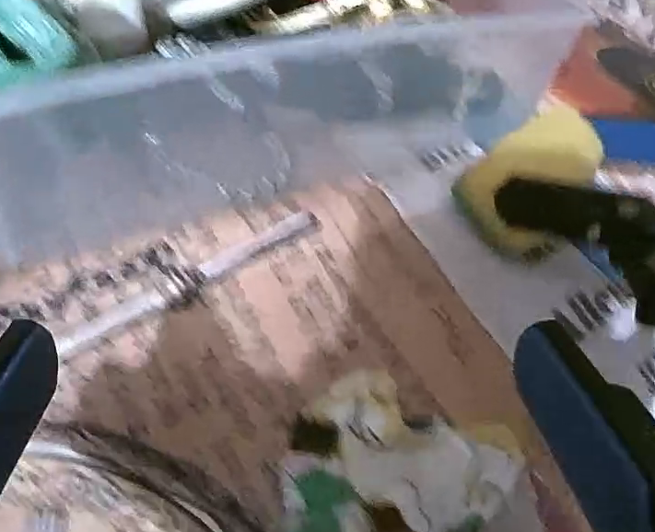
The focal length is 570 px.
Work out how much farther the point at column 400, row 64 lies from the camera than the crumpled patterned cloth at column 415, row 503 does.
0.051 meters.
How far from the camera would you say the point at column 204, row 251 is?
0.185 meters.
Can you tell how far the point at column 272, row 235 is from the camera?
0.195 meters.
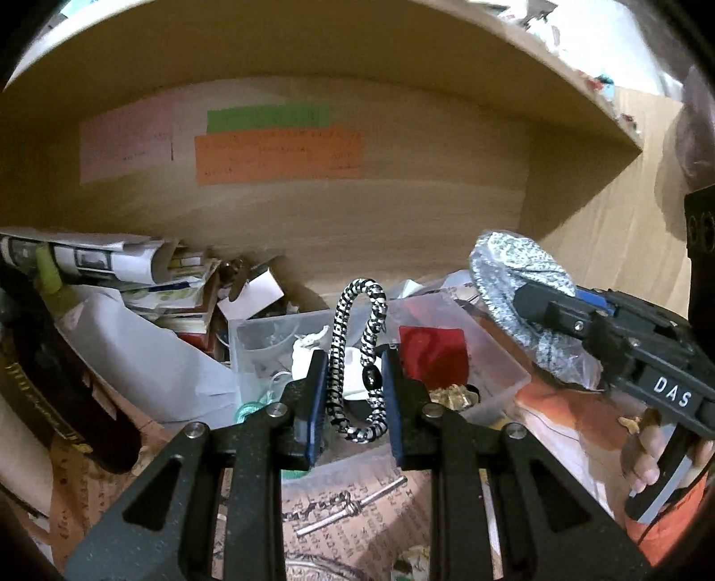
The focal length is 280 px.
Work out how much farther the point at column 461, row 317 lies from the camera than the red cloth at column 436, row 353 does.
0.059 meters.
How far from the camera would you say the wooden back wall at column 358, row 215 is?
0.360 meters.
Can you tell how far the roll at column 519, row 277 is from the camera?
0.126 meters.
